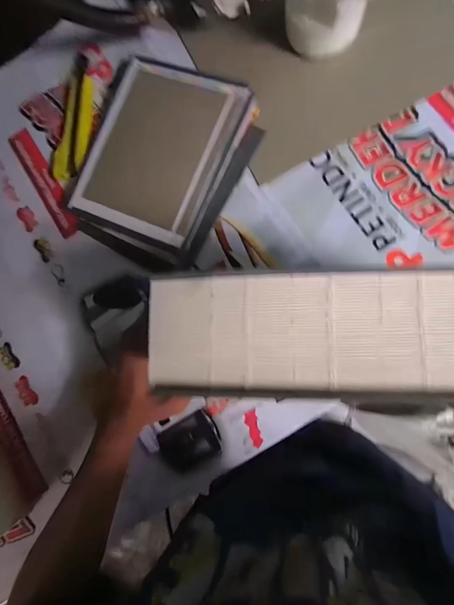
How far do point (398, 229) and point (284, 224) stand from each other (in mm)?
124

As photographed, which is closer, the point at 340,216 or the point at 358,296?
the point at 358,296

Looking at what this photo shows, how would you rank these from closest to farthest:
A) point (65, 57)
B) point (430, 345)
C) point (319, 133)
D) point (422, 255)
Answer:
1. point (430, 345)
2. point (422, 255)
3. point (319, 133)
4. point (65, 57)

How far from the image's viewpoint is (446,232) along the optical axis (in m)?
0.334

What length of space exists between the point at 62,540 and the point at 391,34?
0.632 meters

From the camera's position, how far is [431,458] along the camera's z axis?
448 mm

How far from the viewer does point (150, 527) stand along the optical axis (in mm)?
341

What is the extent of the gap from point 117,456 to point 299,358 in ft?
0.706

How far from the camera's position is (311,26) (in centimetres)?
34.9

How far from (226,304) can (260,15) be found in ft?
1.301

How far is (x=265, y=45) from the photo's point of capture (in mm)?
396

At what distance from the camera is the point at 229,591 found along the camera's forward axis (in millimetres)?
214

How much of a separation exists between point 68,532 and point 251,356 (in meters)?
0.250

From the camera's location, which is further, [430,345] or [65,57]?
[65,57]

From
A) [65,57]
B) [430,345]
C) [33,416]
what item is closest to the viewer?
[430,345]

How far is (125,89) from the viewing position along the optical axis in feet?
1.248

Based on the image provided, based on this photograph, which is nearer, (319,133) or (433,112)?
(433,112)

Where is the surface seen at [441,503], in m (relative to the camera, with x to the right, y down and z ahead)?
(0.273, 0.256, 0.397)

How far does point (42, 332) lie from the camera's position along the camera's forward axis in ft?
1.297

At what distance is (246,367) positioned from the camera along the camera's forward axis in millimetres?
198

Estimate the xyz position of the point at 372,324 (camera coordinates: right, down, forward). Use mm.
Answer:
(87, 13, 188)

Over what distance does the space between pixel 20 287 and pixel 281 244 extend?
340mm

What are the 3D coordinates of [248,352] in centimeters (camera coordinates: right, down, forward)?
(1.3, 3.2, 19.8)
